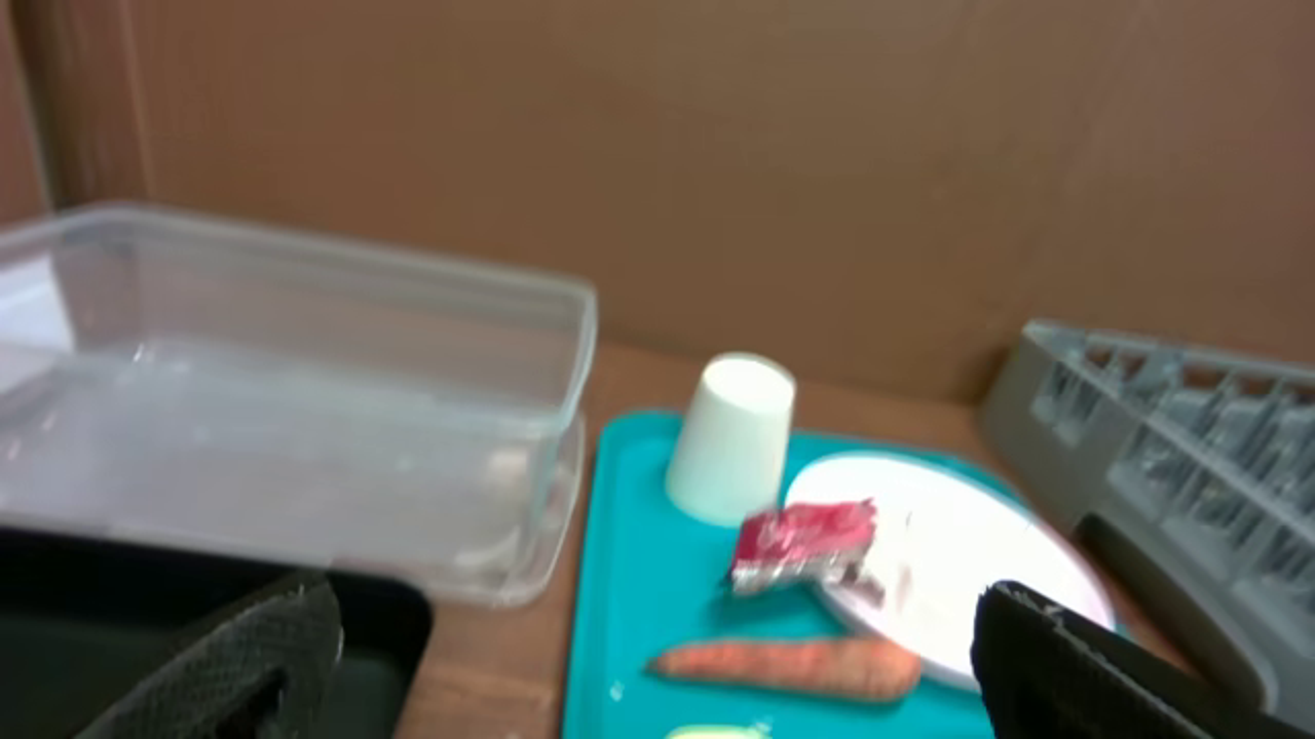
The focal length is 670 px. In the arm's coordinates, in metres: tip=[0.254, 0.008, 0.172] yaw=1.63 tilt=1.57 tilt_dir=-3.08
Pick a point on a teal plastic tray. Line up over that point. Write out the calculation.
Teal plastic tray: pixel (650, 602)
Spot straight below the gripper: below the image
Gap right in the image ≈ 0.032 m
Gap up in the image ≈ 0.182 m
Image right, in the arm's axes = (cos(yaw), sin(yaw)) = (cos(1.63), sin(1.63)) = (-0.059, 0.998)
Image up, in the arm's axes = (-sin(yaw), cos(yaw)) = (-0.998, -0.059)
Move = gap right × image right + gap up × image up = 0.032 × (-0.059, 0.998) + 0.182 × (-0.998, -0.059) = (-0.184, 0.021) m
Goal = tip + move = (0.254, 0.008) + (-0.184, 0.021) = (0.070, 0.029) m
Length of the move = √((-0.184)² + 0.021²) = 0.185 m
Lined up already (within 0.02 m)? 0.185 ≥ 0.02, so no
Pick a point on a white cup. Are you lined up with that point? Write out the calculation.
White cup: pixel (728, 460)
Spot straight below the gripper: below the image
Gap right in the image ≈ 0.070 m
Gap up in the image ≈ 0.261 m
Image right, in the arm's axes = (cos(yaw), sin(yaw)) = (cos(1.63), sin(1.63)) = (-0.059, 0.998)
Image up, in the arm's axes = (-sin(yaw), cos(yaw)) = (-0.998, -0.059)
Move = gap right × image right + gap up × image up = 0.070 × (-0.059, 0.998) + 0.261 × (-0.998, -0.059) = (-0.265, 0.054) m
Goal = tip + move = (0.254, 0.008) + (-0.265, 0.054) = (-0.011, 0.062) m
Length of the move = √((-0.265)² + 0.054²) = 0.270 m
Lined up (within 0.02 m)? 0.270 ≥ 0.02, so no
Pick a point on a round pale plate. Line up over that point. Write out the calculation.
Round pale plate: pixel (974, 542)
Spot straight below the gripper: below the image
Gap right in the image ≈ 0.239 m
Gap up in the image ≈ 0.261 m
Image right, in the arm's axes = (cos(yaw), sin(yaw)) = (cos(1.63), sin(1.63)) = (-0.059, 0.998)
Image up, in the arm's axes = (-sin(yaw), cos(yaw)) = (-0.998, -0.059)
Move = gap right × image right + gap up × image up = 0.239 × (-0.059, 0.998) + 0.261 × (-0.998, -0.059) = (-0.275, 0.223) m
Goal = tip + move = (0.254, 0.008) + (-0.275, 0.223) = (-0.021, 0.231) m
Length of the move = √((-0.275)² + 0.223²) = 0.354 m
Lined up already (within 0.02 m)? 0.354 ≥ 0.02, so no
